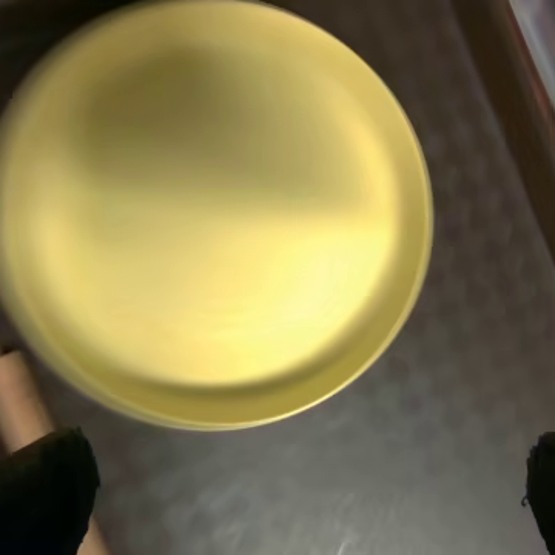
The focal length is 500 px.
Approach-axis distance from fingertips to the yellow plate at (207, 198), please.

15.4 cm

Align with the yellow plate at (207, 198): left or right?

left

